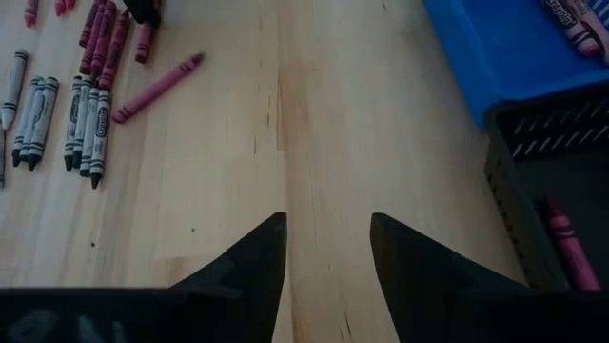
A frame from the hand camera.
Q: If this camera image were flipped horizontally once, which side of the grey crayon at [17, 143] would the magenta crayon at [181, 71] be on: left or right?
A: left
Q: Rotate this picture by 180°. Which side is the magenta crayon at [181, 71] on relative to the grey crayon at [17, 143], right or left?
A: left
